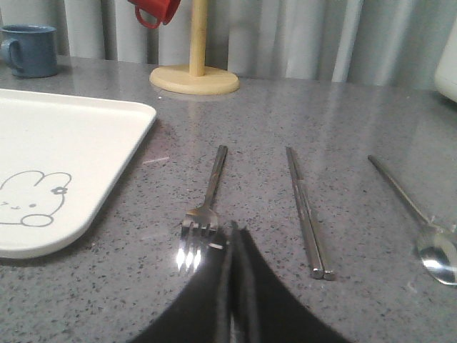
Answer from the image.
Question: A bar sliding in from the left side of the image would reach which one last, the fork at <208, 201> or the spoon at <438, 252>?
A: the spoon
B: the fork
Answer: A

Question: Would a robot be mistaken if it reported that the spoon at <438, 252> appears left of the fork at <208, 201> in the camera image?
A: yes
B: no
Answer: A

